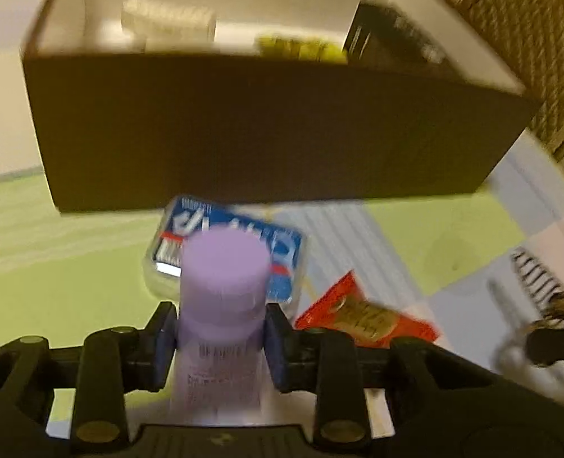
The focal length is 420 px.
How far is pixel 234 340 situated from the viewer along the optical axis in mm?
119

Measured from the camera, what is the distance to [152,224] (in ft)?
0.853

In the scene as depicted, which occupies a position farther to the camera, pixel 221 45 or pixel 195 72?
pixel 221 45

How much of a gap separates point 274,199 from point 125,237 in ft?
0.339

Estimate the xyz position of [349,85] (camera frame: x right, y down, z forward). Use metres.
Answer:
(0.037, -0.076, 0.214)

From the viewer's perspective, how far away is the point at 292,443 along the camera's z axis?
0.061 meters

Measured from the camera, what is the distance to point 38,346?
0.257 ft

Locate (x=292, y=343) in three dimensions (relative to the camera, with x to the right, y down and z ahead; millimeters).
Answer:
(3, 29, 105)

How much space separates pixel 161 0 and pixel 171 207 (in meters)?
0.261

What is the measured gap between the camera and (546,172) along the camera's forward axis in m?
0.422

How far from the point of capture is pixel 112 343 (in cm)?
8.8

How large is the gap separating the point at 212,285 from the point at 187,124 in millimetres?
126

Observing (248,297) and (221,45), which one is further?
(221,45)

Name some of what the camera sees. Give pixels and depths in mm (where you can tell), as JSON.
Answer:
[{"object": "brown box", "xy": [257, 132], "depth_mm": 229}, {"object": "tissue pack", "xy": [281, 246]}, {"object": "quilted chair", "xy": [554, 39], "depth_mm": 694}, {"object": "packet", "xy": [364, 314], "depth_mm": 229}, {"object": "purple tube", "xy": [224, 302], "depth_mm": 112}]

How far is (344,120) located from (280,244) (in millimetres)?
81

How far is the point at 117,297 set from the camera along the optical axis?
8.90 inches

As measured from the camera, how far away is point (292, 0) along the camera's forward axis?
405 mm

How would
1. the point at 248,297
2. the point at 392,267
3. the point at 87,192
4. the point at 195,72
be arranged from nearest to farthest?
the point at 248,297 → the point at 195,72 → the point at 87,192 → the point at 392,267
